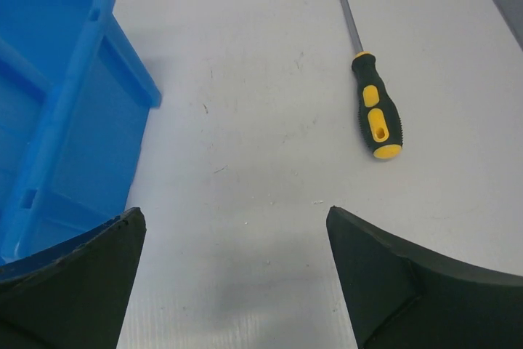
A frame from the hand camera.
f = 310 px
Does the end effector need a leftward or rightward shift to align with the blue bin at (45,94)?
Left
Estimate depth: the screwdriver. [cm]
24.4 cm
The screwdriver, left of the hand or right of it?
Right
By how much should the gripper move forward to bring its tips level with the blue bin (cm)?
20.4 cm
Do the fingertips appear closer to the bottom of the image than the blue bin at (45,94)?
Yes
